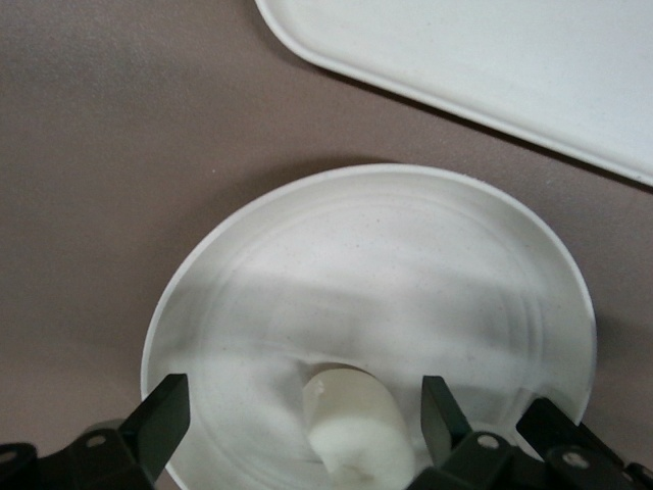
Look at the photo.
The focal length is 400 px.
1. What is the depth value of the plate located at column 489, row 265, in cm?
~18.2 centimetres
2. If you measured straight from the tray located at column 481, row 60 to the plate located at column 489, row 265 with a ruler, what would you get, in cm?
~8.7 centimetres
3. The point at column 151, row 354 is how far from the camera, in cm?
~15.9 centimetres
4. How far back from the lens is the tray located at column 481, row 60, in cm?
~15.4 centimetres
